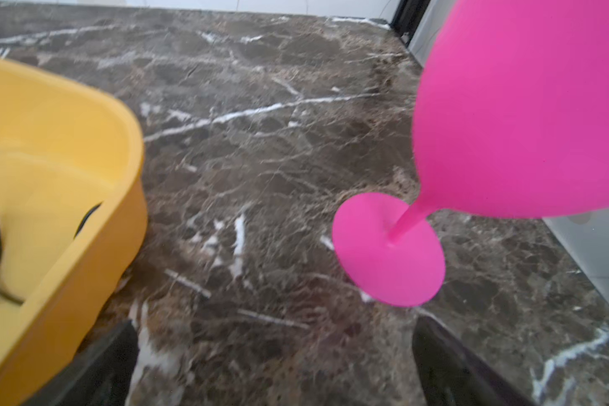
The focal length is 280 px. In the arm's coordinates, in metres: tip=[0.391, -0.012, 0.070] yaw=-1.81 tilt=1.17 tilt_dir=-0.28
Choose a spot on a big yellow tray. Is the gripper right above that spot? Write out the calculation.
Big yellow tray: at (30, 132)
Spot straight below the gripper: (260, 364)
Error right in the picture ≈ -0.146 m
Error up in the picture ≈ 0.108 m
Picture right, in the arm's axes = (cos(yaw), sin(yaw)) = (cos(-1.81), sin(-1.81)) = (-0.237, -0.972)
Picture up, in the arm's axes = (-sin(yaw), cos(yaw)) = (0.972, -0.237)
Move = error right · picture right + error up · picture up = -0.146 · (-0.237, -0.972) + 0.108 · (0.972, -0.237) = (0.140, 0.116) m
Goal = tip + move = (0.391, -0.012) + (0.140, 0.116) = (0.531, 0.104) m
Length of the move = √(0.140² + 0.116²) = 0.182 m
Lined up (within 0.02 m)? 0.182 ≥ 0.02, so no
